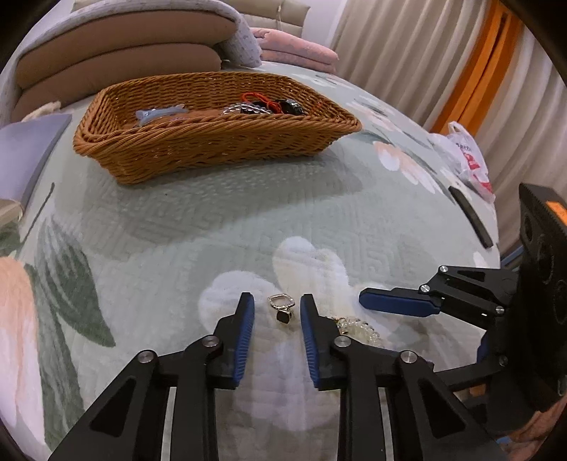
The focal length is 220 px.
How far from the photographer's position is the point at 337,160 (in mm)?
275

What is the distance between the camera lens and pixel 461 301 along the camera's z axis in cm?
10.2

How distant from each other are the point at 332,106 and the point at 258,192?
16.9 centimetres

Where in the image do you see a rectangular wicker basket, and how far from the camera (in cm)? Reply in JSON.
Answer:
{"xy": [198, 145], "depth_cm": 15.7}

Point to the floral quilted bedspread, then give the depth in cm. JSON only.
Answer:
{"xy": [213, 227], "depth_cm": 15.8}

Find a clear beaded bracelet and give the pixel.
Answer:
(358, 328)

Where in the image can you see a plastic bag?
(468,156)

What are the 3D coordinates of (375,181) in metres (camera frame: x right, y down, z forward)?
(0.132, -0.083, 0.271)

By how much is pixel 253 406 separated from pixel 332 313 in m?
0.080

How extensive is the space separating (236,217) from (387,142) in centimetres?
42.0

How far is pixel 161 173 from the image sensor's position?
170mm

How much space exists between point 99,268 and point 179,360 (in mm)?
100

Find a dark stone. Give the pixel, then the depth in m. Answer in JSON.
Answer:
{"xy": [284, 317], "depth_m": 0.121}

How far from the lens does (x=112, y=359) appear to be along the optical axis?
3.31 inches

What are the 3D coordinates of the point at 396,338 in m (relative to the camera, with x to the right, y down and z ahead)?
(0.089, 0.073, 0.139)

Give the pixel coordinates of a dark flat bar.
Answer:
(470,216)

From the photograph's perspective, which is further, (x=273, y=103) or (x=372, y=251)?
(x=273, y=103)

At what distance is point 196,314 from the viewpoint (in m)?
0.118

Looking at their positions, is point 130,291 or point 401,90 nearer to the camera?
point 130,291

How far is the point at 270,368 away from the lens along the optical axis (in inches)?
4.30

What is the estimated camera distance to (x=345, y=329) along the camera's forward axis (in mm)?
132

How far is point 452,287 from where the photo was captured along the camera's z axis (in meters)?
0.118
